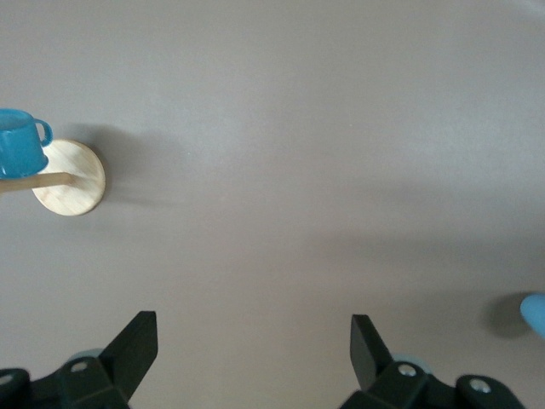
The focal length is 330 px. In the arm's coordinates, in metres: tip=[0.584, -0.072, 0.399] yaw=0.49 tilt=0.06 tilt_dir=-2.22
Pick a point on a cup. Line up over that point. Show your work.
Cup: pixel (23, 159)
Going straight down, the gripper lands at: (281, 218)
Offset right in the image ≈ -0.334 m
Offset up in the image ≈ 0.101 m
Image right, in the arm's axes = (cos(yaw), sin(yaw)) = (cos(0.49), sin(0.49)) = (0.882, 0.471)
Image up, in the arm's axes = (-sin(yaw), cos(yaw)) = (-0.471, 0.882)
Move = offset right × image right + offset up × image up = -0.334 × (0.882, 0.471) + 0.101 × (-0.471, 0.882) = (-0.342, -0.068) m
Target = tip + move = (0.584, -0.072) + (-0.342, -0.068) = (0.242, -0.140) m
Length of the move = √((-0.342)² + (-0.068)²) = 0.349 m
Lined up to begin with (within 0.02 m)? 0.349 ≥ 0.02, so no
